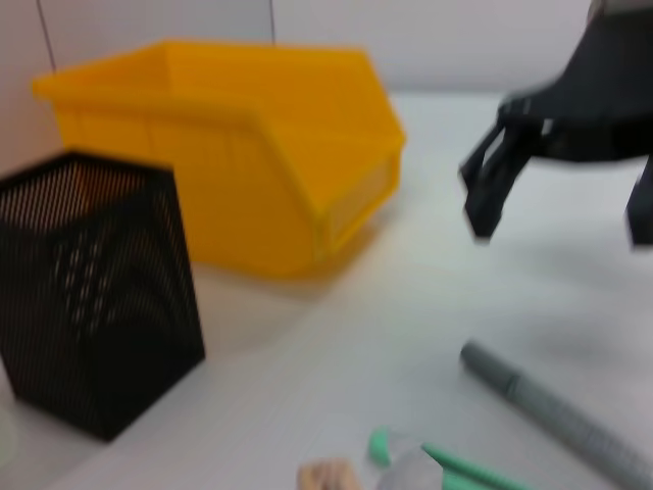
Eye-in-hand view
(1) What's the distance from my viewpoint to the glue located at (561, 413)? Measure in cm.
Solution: 28.2 centimetres
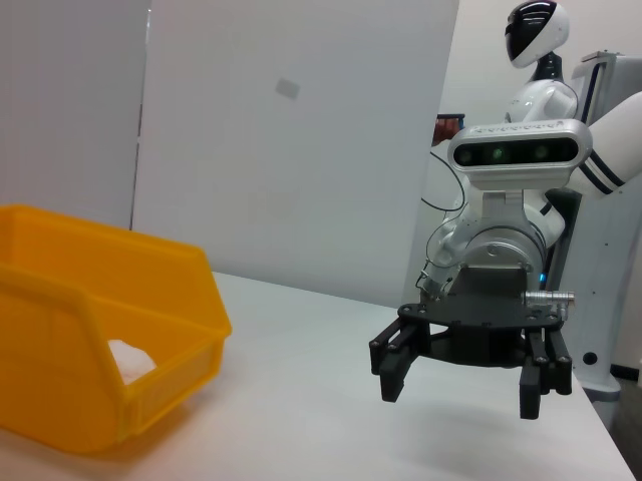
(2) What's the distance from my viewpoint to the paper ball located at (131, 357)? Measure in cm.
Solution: 43.4 centimetres
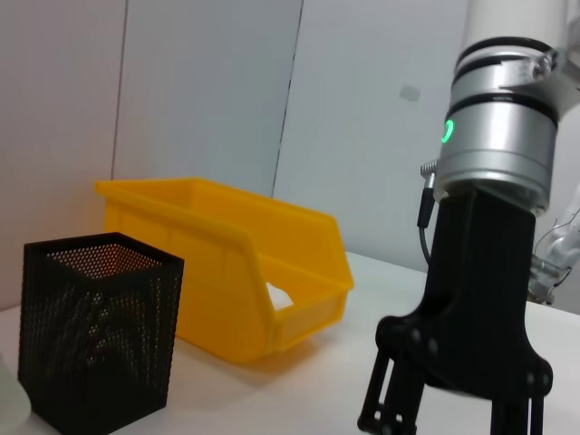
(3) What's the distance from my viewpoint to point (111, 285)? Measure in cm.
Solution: 32.4 centimetres
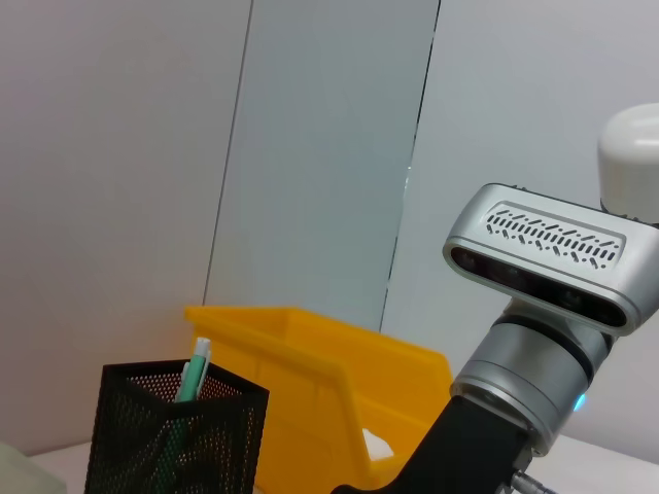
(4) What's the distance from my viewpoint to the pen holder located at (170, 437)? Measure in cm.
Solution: 33.3 centimetres
